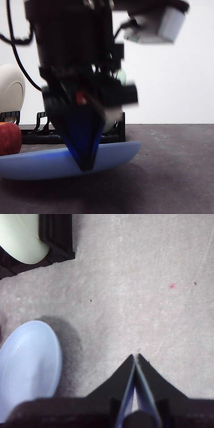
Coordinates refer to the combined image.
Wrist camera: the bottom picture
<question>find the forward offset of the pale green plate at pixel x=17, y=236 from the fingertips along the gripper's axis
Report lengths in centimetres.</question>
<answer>21.7 cm</answer>
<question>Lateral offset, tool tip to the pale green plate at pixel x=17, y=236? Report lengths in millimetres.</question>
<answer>Left 181 mm</answer>
